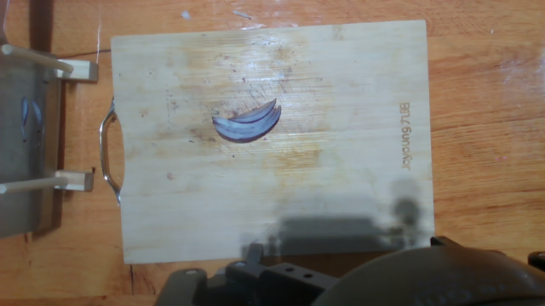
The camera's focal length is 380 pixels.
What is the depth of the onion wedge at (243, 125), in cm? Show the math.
Actual size ≈ 6.8 cm
Edge pixels: (218, 133), (280, 115)
Size in the image = √((280 − 218)² + (133 − 115)²) = 65 px
Distance from the camera = focal length × actual size ÷ size in the image = 380 × 6.8 ÷ 65 = 39.8 cm
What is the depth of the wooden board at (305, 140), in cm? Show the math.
Actual size ≈ 32.4 cm
Edge pixels: (124, 150), (430, 134)
Size in the image = √((430 − 124)² + (150 − 134)²) = 306 px
Distance from the camera = focal length × actual size ÷ size in the image = 380 × 32.4 ÷ 306 = 40.2 cm
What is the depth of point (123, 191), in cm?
41.1
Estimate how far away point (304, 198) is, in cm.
40.9
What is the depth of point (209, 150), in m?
0.407
